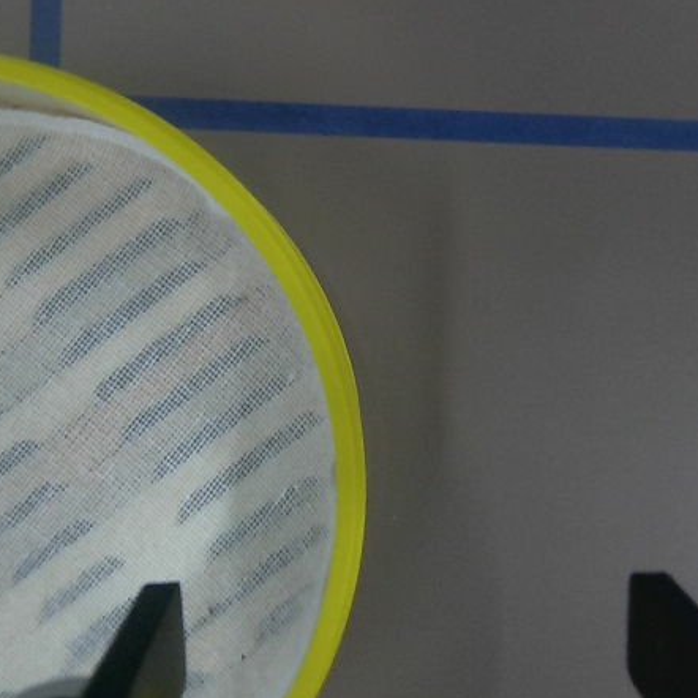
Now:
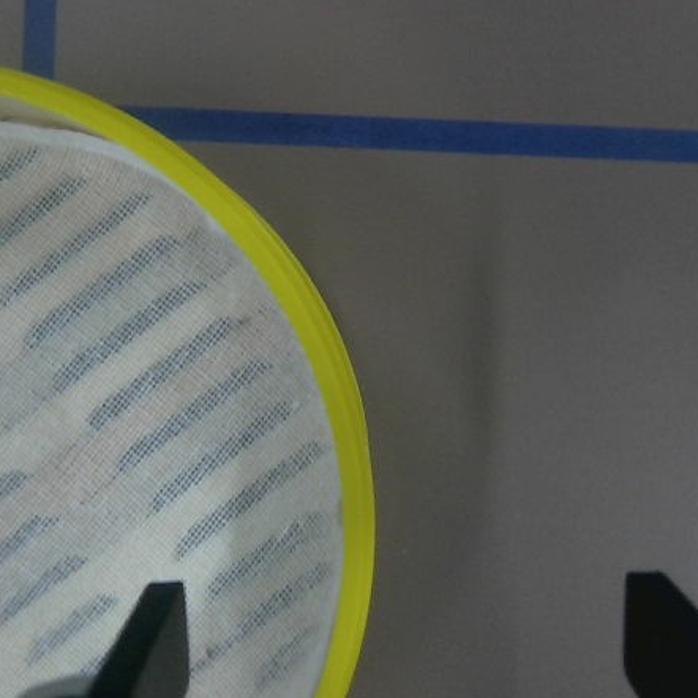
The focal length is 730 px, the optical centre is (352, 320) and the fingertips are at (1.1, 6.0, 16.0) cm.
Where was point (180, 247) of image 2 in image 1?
[182, 228]
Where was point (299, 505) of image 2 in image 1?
[294, 470]
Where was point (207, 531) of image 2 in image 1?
[208, 496]
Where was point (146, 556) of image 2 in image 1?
[150, 520]
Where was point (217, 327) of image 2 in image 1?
[217, 304]
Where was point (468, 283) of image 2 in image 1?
[454, 264]
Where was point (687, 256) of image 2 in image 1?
[661, 238]
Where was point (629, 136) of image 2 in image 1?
[605, 125]
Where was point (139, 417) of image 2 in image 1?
[144, 389]
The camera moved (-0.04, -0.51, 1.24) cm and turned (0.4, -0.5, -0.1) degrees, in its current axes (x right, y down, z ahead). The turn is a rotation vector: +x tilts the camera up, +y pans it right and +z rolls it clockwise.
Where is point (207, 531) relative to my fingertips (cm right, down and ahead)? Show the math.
Same point in image 1: (208, 496)
Lens distortion: small
Corrected for the turn = (208, 496) rotated by (-0.4, 0.5, 0.1) degrees = (214, 501)
Disparity in y = 501 − 531 = -30 px
Pixels from centre = 501 − 320 = 181 px
Depth = (focal length × move down − pixels from centre × move ahead) / disparity = (730 × (-0.51) − 181 × 1.24) / (-30) = (-372.3 − 224.44) / (-30) = -596.74 / (-30) = 19.9 cm
Right of the camera = (x − centre x) × depth / focal length = (207 − 352) × 19.9 / 730 = -4.0 cm
Down from the camera = (y − centre y) × depth / focal length = (531 − 320) × 19.9 / 730 = 5.8 cm
Offset = (right, down, depth) − fingertips = (-4.0, 5.8, 19.9) − (1.1, 6.0, 16.0) = (-5.1, -0.2, 3.9) cm
Between the fingers? no
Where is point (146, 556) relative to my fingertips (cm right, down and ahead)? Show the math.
Same point in image 1: (150, 520)
Lens distortion: small
Corrected for the turn = (150, 520) rotated by (-0.4, 0.5, 0.1) degrees = (156, 525)
Disparity in y = 525 − 556 = -31 px
Pixels from centre = 525 − 320 = 205 px
Depth = (focal length × move down − pixels from centre × move ahead) / disparity = (730 × (-0.51) − 205 × 1.24) / (-31) = (-372.3 − 254.2) / (-31) = -626.5 / (-31) = 20.2 cm
Right of the camera = (x − centre x) × depth / focal length = (146 − 352) × 20.2 / 730 = -5.7 cm
Down from the camera = (y − centre y) × depth / focal length = (556 − 320) × 20.2 / 730 = 6.5 cm
Offset = (right, down, depth) − fingertips = (-5.7, 6.5, 20.2) − (1.1, 6.0, 16.0) = (-6.8, 0.5, 4.2) cm
Between the fingers? no
